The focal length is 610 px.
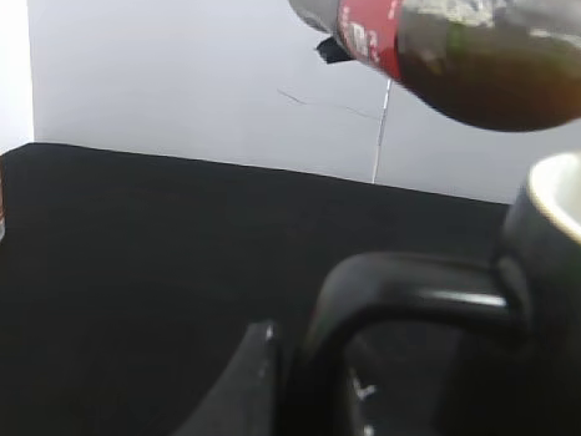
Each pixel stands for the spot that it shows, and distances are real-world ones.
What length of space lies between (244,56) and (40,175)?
0.817ft

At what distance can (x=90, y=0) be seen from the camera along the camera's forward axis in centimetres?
66.5

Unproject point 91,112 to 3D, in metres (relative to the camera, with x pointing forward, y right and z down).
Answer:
(0.715, -0.232, -0.123)

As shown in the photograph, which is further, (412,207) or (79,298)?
(412,207)

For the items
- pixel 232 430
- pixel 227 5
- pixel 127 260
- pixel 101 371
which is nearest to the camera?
pixel 232 430

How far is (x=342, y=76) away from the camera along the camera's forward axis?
674 millimetres

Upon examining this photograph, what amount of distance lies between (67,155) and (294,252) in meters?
0.310

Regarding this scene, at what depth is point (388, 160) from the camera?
70.8cm

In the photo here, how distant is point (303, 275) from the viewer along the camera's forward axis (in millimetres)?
490

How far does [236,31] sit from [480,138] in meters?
0.296

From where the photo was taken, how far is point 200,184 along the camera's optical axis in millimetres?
645

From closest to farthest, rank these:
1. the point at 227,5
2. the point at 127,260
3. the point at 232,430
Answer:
the point at 232,430
the point at 127,260
the point at 227,5

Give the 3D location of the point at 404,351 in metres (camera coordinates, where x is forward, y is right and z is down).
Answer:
(0.408, 0.075, 0.088)

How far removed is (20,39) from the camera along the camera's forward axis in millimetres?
666

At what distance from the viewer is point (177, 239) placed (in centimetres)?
52.2

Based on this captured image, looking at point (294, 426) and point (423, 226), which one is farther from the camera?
point (423, 226)

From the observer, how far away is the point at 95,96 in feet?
2.320

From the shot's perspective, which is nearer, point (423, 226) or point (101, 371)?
point (101, 371)

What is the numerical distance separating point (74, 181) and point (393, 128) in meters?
0.348

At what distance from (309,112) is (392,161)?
0.363 feet

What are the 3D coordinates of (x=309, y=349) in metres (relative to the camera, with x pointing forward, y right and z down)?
(0.090, 0.003, 0.019)

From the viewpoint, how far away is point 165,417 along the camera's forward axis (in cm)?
32.9

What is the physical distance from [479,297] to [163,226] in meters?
0.479
